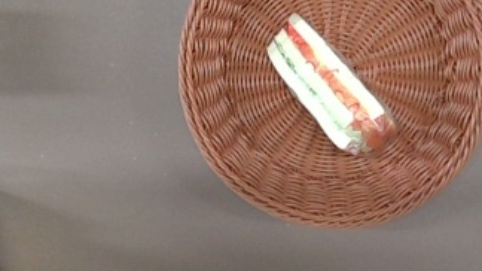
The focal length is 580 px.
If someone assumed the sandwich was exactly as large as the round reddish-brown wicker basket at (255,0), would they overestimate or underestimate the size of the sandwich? Overestimate.
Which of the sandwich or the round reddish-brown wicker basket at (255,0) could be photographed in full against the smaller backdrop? The sandwich.
